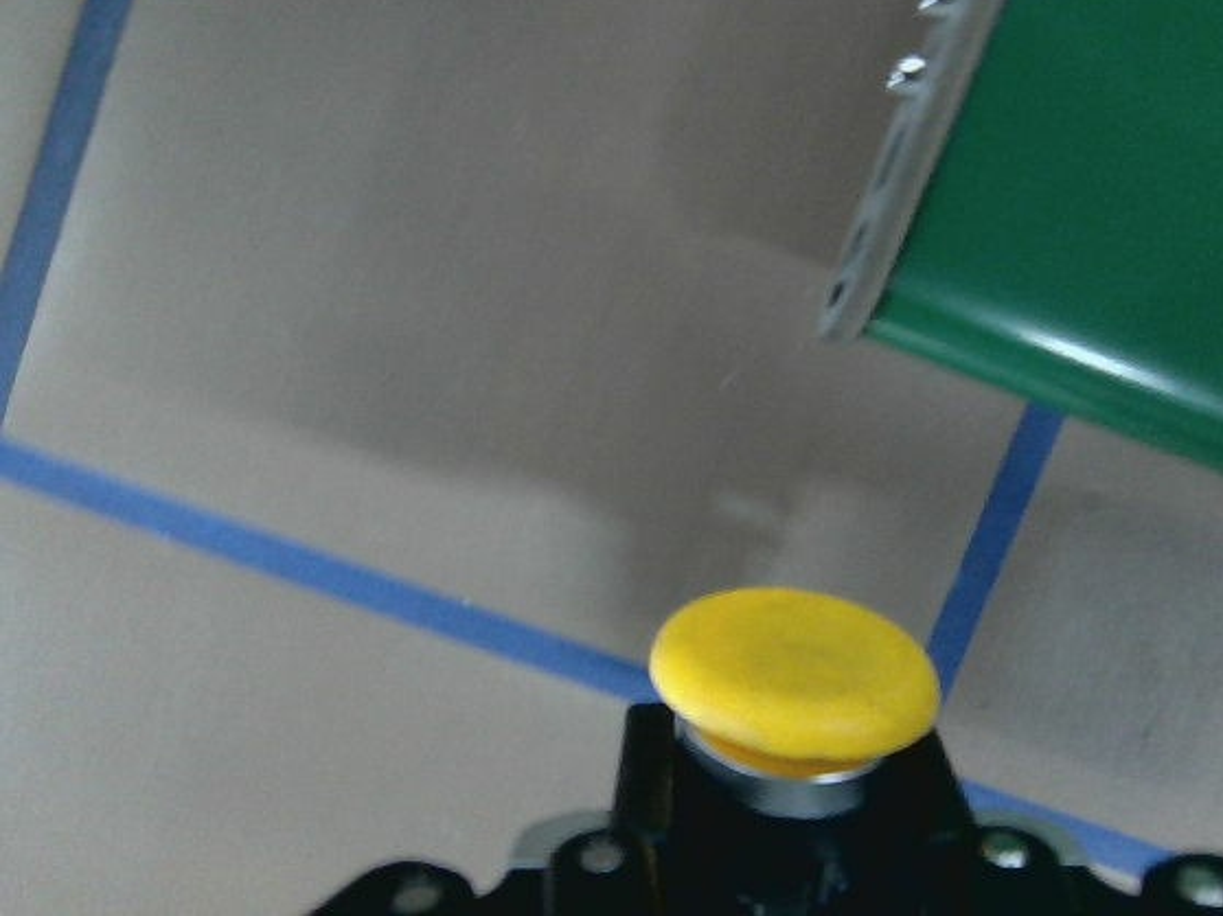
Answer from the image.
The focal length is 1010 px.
How far should the jaws open to grab the yellow button? No need to be exact. -> My estimate is 4 cm.
